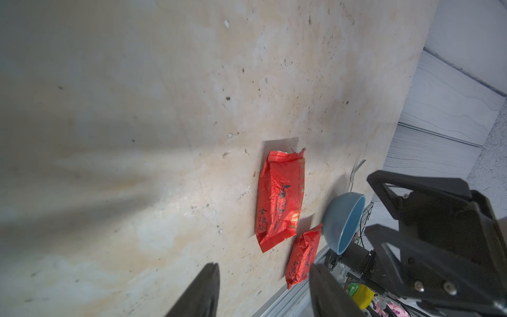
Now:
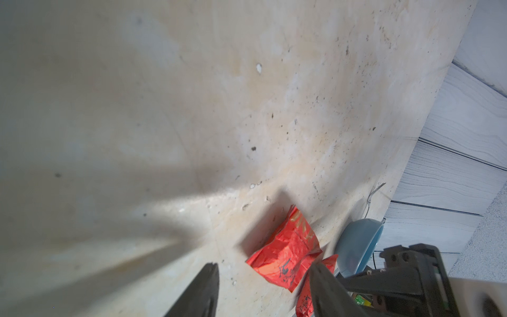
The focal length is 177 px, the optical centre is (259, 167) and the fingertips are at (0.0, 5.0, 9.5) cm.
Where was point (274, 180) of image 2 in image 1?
[251, 134]
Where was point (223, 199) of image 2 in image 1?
[203, 142]
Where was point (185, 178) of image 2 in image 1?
[167, 114]
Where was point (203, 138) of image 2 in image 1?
[181, 79]
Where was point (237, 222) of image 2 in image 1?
[218, 168]
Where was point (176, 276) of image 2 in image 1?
[165, 209]
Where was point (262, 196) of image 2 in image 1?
[241, 148]
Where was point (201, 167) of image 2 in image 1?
[180, 107]
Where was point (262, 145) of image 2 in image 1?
[236, 97]
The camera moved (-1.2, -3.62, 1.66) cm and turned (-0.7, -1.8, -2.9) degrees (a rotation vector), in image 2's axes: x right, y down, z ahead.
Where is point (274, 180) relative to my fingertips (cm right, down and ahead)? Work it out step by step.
Same point in image 1: (251, 134)
Lens distortion: small
Corrected for the turn = (251, 134) rotated by (0.7, 1.8, 2.9) degrees = (258, 132)
Disparity in y = 132 - 180 = -48 px
Pixels from centre = 132 - 167 = -35 px
Depth = (focal length * move down - pixels from centre * move ahead) / disparity = (177 * (-3.62) - (-35) * 1.66) / (-48) = (-640.74 - (-58.1)) / (-48) = -582.64 / (-48) = 12.1 cm
Right of the camera = (x - centre x) * depth / focal length = (274 - 259) * 12.1 / 177 = 1.0 cm
Down from the camera = (y - centre y) * depth / focal length = (180 - 167) * 12.1 / 177 = 0.9 cm
From the fingertips = (right, down, depth) - fingertips = (1.0, 0.9, 12.1) - (0.0, 5.0, 9.5) = (1.0, -4.1, 2.6) cm
Between the fingers? no
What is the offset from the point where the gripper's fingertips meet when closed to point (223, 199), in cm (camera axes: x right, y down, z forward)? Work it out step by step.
Same point in image 1: (203, 142)
Lens distortion: small, but non-square pixels can throw off triangulation
Depth by eye: about 10.2 cm
Right of the camera = (x - centre x) * depth / focal length = (223 - 259) * 10.2 / 177 = -2.1 cm
Down from the camera = (y - centre y) * depth / focal length = (199 - 167) * 10.2 / 177 = 1.8 cm
From the fingertips = (right, down, depth) - fingertips = (-2.1, 1.8, 10.2) - (0.0, 5.0, 9.5) = (-2.1, -3.2, 0.7) cm
Between the fingers? no
